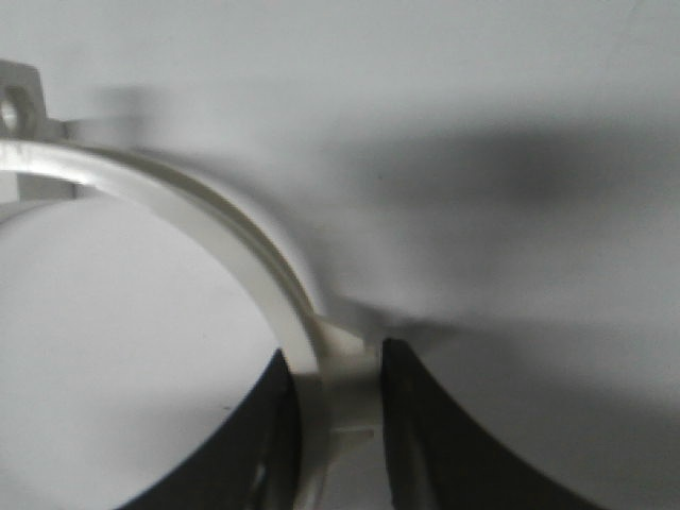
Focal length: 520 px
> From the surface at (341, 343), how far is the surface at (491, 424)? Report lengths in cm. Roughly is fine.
6 cm
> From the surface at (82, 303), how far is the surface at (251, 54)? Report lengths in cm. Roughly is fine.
8 cm
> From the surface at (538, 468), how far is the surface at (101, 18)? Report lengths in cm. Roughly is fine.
17 cm
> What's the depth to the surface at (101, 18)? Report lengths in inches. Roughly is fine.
6 in
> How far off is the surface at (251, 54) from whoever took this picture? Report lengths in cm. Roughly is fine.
14 cm
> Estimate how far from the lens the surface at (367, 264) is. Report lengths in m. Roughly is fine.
0.14 m
